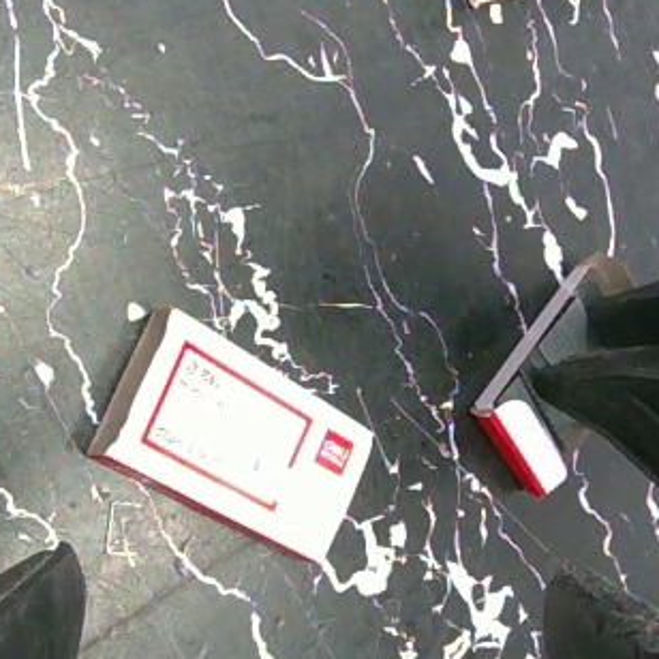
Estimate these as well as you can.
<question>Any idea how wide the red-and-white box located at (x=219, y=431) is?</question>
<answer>approx. 4.0 centimetres</answer>
